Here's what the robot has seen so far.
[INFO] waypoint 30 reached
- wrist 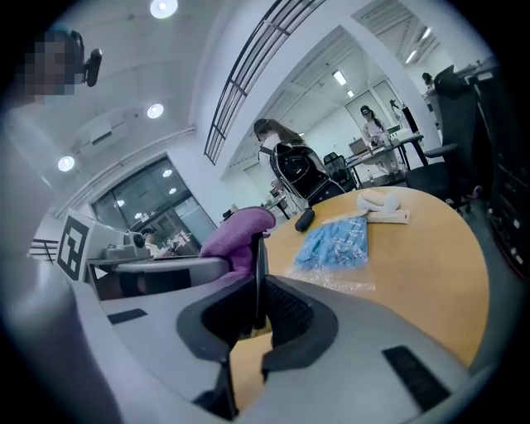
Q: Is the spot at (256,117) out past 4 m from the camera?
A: nope
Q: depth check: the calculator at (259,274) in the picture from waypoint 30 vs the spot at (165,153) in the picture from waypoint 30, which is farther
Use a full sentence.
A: For the calculator at (259,274) in the picture from waypoint 30 versus the spot at (165,153) in the picture from waypoint 30, the deeper object is the spot at (165,153) in the picture from waypoint 30.
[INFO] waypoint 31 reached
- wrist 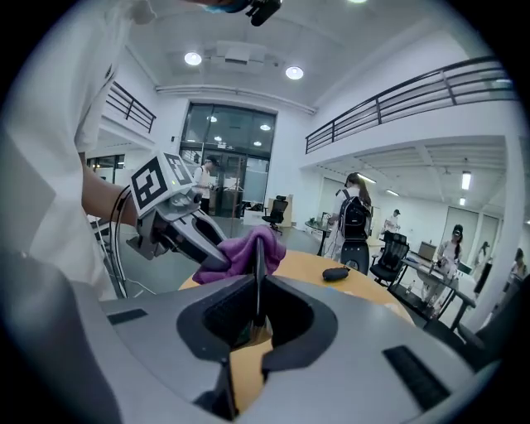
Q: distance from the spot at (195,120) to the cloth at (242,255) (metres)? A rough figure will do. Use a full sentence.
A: As the crow flies, the spot at (195,120) to the cloth at (242,255) is 5.2 m.
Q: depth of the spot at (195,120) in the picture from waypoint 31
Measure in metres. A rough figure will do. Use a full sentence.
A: The camera sees the spot at (195,120) in the picture from waypoint 31 at a depth of 3.5 m.
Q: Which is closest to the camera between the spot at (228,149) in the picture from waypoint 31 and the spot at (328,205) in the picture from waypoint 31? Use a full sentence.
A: Depth-wise, of the spot at (228,149) in the picture from waypoint 31 and the spot at (328,205) in the picture from waypoint 31, the nearer is the spot at (228,149) in the picture from waypoint 31.
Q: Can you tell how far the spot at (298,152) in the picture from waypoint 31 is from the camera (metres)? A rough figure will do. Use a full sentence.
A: Judging by eye, the spot at (298,152) in the picture from waypoint 31 is 4.2 m from the camera.
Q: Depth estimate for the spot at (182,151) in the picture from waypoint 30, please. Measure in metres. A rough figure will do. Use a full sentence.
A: Relative to the camera, the spot at (182,151) in the picture from waypoint 30 sits at a depth of 3.8 m.
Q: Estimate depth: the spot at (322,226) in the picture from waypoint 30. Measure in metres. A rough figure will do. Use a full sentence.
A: The camera is separated from the spot at (322,226) in the picture from waypoint 30 by 0.5 m.
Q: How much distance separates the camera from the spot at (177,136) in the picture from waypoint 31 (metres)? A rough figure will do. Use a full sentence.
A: The spot at (177,136) in the picture from waypoint 31 lies at roughly 3.2 m from the camera.
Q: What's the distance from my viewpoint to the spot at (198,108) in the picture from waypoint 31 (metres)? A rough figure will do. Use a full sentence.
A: The spot at (198,108) in the picture from waypoint 31 is at a depth of 3.4 m.
